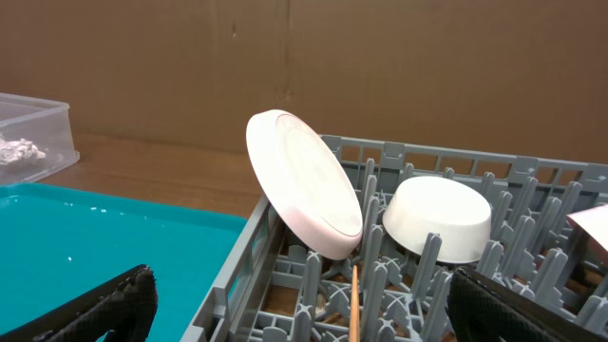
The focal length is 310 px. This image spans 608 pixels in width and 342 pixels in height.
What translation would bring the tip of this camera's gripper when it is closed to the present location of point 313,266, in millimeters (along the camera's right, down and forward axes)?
(10, 41, 146)

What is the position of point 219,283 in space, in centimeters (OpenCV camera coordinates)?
(-5.3, 7.5, 20.1)

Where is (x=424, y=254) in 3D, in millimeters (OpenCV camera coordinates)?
(115, 79, 287)

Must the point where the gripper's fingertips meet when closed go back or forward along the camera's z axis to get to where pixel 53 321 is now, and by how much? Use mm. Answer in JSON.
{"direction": "back", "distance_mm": 34}

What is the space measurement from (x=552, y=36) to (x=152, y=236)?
662 mm

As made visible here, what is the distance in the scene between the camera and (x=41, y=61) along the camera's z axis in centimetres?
66.8

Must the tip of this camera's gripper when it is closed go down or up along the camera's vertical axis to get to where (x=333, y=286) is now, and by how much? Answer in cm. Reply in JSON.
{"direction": "down", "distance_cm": 7.6}

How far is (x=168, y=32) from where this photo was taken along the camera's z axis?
0.590 metres

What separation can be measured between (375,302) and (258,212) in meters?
0.123

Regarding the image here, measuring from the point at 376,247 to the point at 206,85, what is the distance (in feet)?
1.595

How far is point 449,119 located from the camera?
0.557m

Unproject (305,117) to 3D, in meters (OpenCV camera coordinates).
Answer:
(0.008, -0.102, 0.606)

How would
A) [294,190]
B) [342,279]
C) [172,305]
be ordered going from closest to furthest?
[294,190] → [172,305] → [342,279]

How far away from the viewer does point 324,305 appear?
0.999 feet

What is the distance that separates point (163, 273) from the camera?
33.9 centimetres

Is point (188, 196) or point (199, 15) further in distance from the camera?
point (199, 15)

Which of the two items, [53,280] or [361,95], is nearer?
[53,280]

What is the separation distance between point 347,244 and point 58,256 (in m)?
0.330

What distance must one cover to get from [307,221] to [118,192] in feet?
1.226

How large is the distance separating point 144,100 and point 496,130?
69.8cm

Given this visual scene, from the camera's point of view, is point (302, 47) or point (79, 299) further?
point (302, 47)

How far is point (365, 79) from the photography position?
21.92 inches

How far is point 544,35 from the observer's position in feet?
1.579

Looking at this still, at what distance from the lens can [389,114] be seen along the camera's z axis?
57.4 cm

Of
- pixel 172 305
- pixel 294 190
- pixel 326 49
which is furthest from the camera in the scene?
pixel 326 49

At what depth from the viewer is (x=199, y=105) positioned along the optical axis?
63.8 centimetres

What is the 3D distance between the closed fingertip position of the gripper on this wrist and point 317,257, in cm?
14.8
